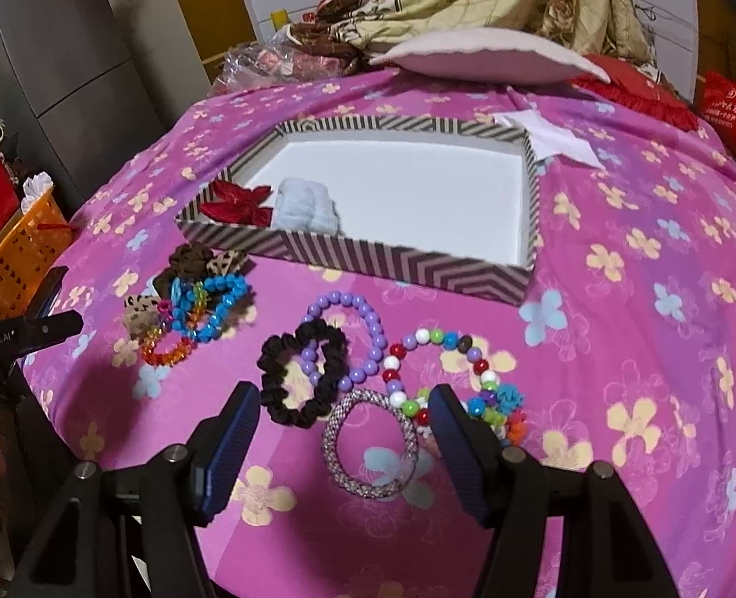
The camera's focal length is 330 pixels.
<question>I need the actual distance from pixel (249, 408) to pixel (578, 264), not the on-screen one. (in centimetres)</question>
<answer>25.1 centimeters.</answer>
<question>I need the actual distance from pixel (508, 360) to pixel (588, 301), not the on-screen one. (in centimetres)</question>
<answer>8.5 centimeters.</answer>
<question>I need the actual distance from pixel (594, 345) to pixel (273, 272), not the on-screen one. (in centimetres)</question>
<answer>25.6 centimeters.</answer>
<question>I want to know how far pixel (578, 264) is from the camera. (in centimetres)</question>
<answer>22.3 centimeters.</answer>
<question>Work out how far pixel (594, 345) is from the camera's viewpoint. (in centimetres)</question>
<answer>18.0 centimeters.</answer>
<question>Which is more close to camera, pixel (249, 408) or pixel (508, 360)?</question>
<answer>Pixel (249, 408).</answer>
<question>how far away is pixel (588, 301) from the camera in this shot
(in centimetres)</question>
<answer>20.2 centimeters.</answer>
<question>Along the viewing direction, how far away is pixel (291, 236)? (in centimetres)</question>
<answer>24.0 centimeters.</answer>
